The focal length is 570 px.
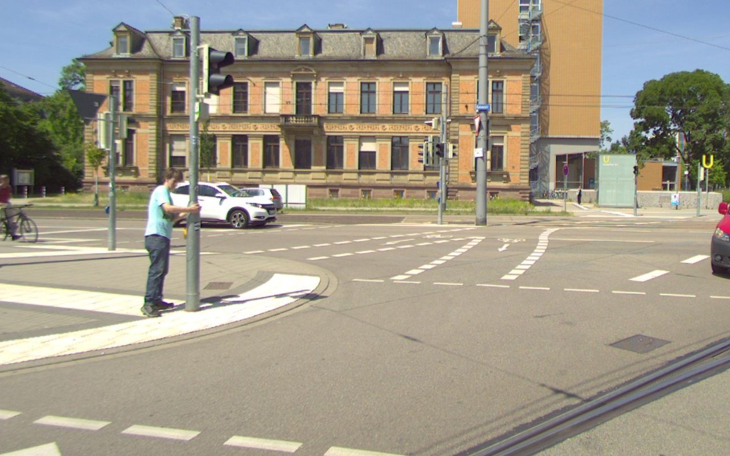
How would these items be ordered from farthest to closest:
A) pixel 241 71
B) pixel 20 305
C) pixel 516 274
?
pixel 241 71 → pixel 516 274 → pixel 20 305

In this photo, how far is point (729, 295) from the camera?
25.2 feet

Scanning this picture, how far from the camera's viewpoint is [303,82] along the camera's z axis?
148 ft

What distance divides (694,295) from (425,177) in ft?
119

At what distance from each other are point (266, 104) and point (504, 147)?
755 inches

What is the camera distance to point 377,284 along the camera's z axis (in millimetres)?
9136

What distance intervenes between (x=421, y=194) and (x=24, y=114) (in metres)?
34.6

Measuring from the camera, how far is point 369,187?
146 feet

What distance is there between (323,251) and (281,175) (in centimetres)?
3240

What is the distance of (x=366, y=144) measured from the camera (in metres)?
44.6

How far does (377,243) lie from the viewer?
603 inches

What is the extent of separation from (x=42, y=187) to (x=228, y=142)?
22109 mm

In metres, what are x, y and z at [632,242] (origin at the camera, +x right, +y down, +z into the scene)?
(7.09, 0.38, 14.44)

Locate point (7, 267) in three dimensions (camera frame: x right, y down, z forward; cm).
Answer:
(-620, 64, 1056)

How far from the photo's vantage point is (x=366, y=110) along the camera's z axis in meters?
44.4

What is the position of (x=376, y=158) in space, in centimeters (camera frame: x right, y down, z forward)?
(99, -525, 4425)

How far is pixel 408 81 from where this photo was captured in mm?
43462

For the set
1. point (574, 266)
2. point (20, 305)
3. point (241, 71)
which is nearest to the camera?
point (20, 305)

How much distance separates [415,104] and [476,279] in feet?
116

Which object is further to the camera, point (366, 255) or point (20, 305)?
point (366, 255)

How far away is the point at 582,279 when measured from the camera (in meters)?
9.24

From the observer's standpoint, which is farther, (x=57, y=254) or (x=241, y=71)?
(x=241, y=71)

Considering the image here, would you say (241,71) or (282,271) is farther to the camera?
(241,71)
